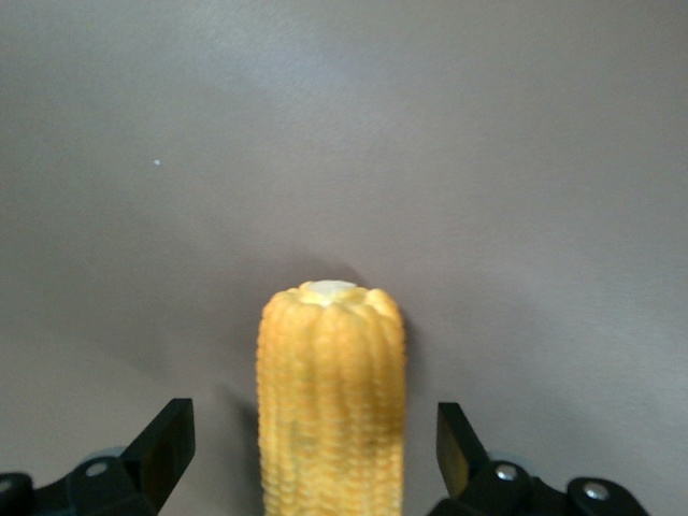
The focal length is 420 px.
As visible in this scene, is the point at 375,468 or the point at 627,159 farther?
the point at 627,159

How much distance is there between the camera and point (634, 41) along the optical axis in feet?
0.494

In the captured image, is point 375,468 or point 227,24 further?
point 227,24

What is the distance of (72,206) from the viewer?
0.171 metres

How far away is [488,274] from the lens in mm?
163

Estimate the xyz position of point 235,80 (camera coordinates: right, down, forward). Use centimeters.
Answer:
(-4.3, -7.0, 16.1)

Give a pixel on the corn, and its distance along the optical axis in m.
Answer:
(331, 399), 0.129 m

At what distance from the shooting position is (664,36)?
0.491ft

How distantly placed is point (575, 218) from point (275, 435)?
0.135 meters

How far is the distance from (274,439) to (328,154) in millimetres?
105

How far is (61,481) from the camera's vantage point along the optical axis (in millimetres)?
106

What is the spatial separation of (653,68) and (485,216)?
0.263ft

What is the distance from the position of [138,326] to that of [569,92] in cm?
19.5

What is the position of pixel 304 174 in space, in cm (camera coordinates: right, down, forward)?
(-1.6, -3.3, 16.3)

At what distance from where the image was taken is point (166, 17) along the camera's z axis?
0.160 metres

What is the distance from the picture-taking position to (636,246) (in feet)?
0.520

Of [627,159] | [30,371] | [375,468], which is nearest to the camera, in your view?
[375,468]

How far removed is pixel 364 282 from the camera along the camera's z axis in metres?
0.167
